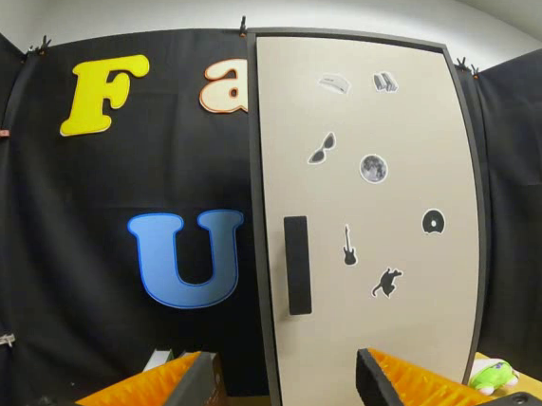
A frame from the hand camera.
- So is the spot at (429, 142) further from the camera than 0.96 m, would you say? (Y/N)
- N
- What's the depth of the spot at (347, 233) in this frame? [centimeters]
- 43.3 cm
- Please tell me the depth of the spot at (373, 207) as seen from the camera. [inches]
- 17.2 in
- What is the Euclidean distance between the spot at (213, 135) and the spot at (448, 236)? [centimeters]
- 71.1 cm
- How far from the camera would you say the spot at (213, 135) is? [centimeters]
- 88.5 cm
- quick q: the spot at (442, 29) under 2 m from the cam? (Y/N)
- Y
